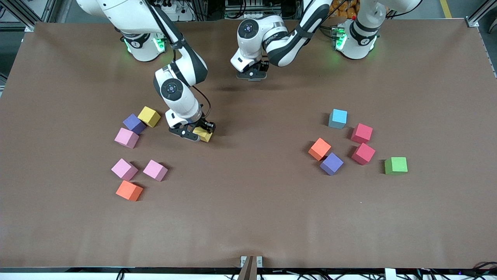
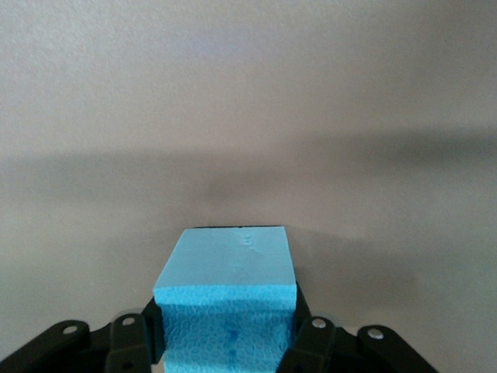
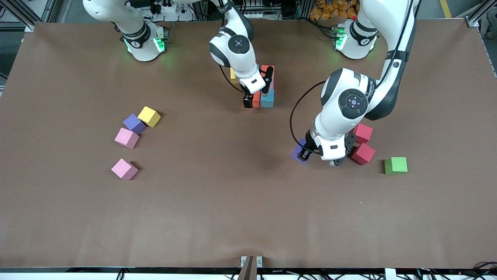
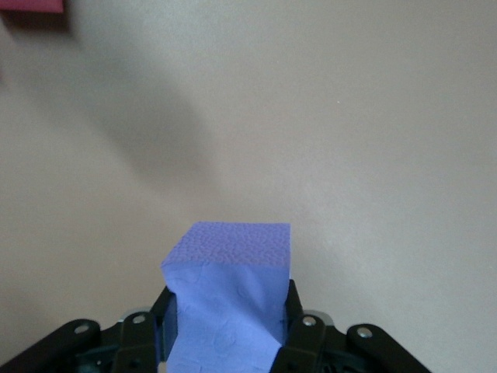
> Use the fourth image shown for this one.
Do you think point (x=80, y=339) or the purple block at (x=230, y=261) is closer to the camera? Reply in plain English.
Going with point (x=80, y=339).
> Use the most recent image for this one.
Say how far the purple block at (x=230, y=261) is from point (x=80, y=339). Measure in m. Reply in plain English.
About 0.061 m, straight-line.
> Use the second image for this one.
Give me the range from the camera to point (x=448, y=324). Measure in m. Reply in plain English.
That's 0.200 m.
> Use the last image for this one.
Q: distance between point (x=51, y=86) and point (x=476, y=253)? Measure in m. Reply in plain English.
roughly 0.520 m
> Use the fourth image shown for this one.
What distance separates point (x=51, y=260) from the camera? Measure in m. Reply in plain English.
About 0.338 m.
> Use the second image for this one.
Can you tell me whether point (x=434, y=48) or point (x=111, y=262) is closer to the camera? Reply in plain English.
Point (x=434, y=48) is the nearer one.
